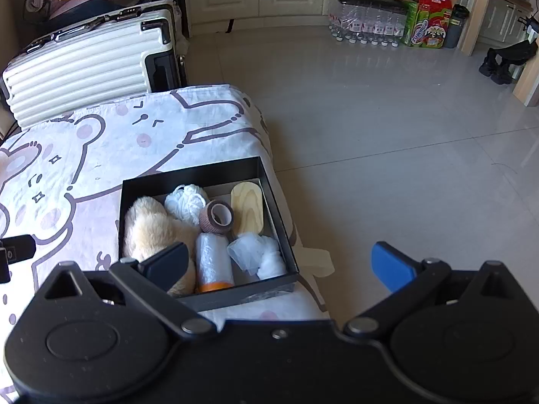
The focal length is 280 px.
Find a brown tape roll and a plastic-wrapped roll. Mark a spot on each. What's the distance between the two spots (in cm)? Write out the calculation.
Brown tape roll: at (215, 218), depth: about 34.6 cm
Plastic-wrapped roll: at (214, 265), depth: about 29.5 cm
Difference in the image plane: about 4.5 cm
Depth difference = 34.6 - 29.5 = 5.1 cm
Straight-line distance = sqrt(difference in the image plane^2 + depth difference^2) = sqrt(4.5^2 + 5.1^2) = 6.8 cm
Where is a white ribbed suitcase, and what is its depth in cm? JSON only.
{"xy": [120, 53], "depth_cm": 49.2}
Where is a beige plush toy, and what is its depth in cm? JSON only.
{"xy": [152, 230], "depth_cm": 28.9}
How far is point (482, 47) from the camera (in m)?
1.463
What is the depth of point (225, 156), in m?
0.463
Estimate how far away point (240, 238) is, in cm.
32.4
